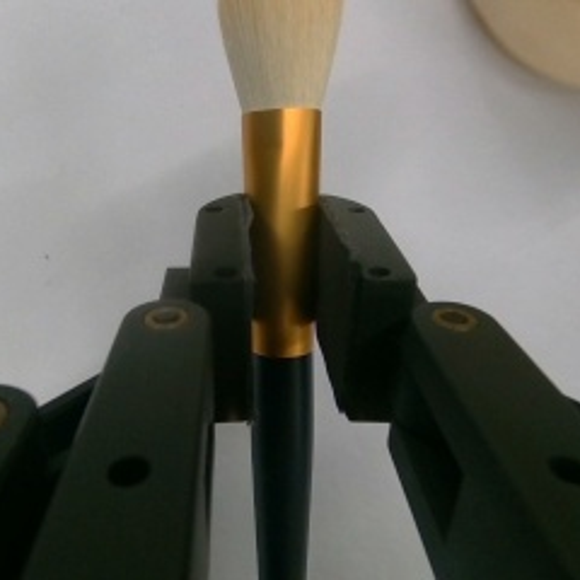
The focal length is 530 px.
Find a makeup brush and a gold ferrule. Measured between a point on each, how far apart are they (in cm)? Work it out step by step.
Makeup brush: at (279, 30), depth ≈ 9.2 cm
Gold ferrule: at (281, 129), depth ≈ 9.6 cm
Difference in the image plane ≈ 1.6 cm
Depth difference = 9.6 - 9.2 = 0.4 cm
Total distance = sqrt(difference in the image plane^2 + depth difference^2) = sqrt(1.6^2 + 0.4^2) = 1.6 cm
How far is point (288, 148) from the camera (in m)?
0.097
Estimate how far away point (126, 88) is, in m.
0.162
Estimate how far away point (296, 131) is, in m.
0.097
